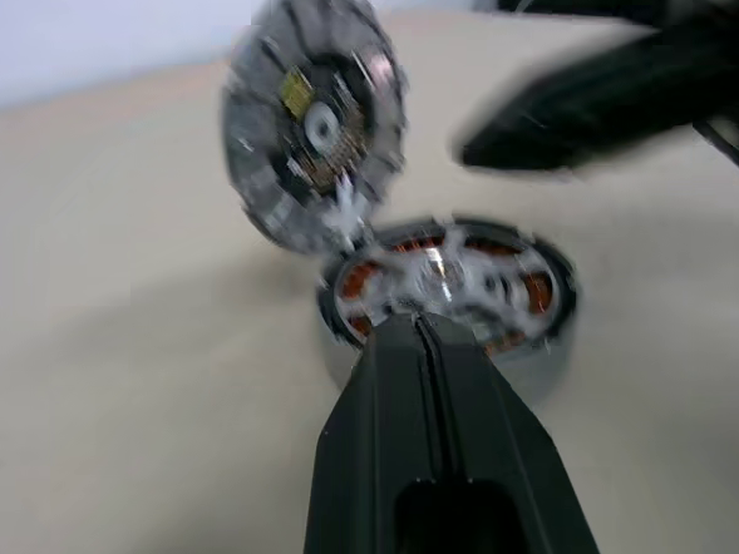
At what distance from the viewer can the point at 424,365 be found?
0.074 m

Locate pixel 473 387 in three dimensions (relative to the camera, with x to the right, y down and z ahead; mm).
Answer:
(15, 16, 68)

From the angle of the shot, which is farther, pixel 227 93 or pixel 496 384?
pixel 227 93

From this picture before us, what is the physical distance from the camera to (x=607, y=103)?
0.134m

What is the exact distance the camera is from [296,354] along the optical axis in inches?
7.63

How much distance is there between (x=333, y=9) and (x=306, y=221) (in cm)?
7.3

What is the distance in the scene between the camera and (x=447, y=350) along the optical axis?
0.075 metres

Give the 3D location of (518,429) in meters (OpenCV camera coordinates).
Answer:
(0.020, 0.020, 0.064)

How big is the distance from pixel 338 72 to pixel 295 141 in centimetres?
3.2

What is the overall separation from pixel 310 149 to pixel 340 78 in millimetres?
29

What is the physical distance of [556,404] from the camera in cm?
16.3

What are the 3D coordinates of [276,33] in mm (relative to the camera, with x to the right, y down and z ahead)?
(-29, -76, 154)

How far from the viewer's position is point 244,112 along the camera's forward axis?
0.501ft

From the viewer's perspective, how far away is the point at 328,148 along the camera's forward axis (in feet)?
0.622

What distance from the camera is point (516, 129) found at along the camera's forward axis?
5.64 inches

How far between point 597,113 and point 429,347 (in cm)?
9.7

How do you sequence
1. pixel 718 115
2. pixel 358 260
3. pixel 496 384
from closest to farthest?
pixel 496 384
pixel 718 115
pixel 358 260

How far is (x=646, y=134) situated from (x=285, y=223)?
0.383 feet

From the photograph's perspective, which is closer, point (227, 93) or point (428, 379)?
point (428, 379)

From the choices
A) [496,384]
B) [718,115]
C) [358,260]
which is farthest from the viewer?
[358,260]

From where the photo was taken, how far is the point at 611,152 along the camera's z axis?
14.4 centimetres

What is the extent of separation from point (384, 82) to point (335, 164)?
4.0 centimetres

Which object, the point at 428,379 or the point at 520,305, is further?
the point at 520,305
